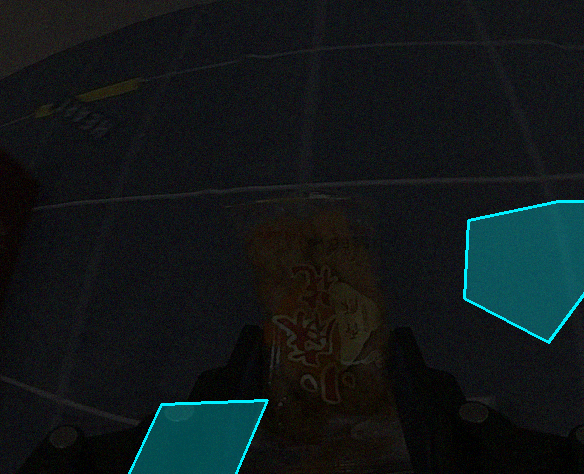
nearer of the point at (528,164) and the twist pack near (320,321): twist pack near (320,321)
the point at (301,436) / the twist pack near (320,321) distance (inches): 1.3
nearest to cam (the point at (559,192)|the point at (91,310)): point at (559,192)
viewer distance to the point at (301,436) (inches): 3.8
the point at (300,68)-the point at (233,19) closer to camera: point at (300,68)
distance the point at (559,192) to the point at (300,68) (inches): 7.2
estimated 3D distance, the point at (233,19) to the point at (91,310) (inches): 10.7
